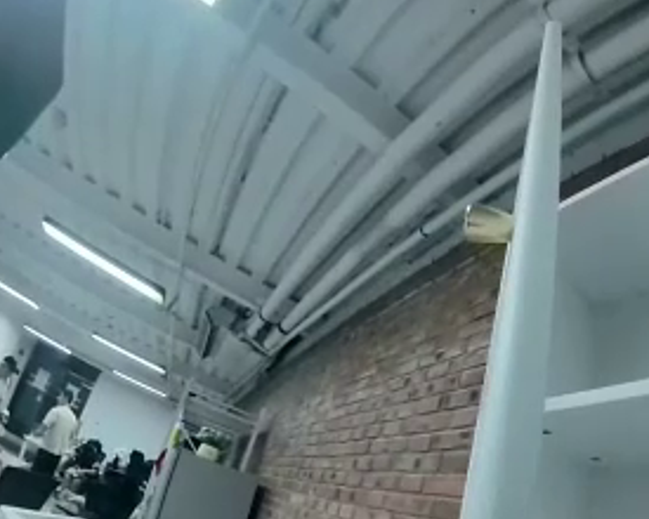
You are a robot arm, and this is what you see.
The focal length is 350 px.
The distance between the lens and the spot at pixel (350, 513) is 1.0 m.
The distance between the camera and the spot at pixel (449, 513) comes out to 0.6 m.
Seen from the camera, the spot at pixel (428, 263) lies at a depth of 1.6 m.
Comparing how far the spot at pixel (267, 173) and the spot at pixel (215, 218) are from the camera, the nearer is the spot at pixel (267, 173).
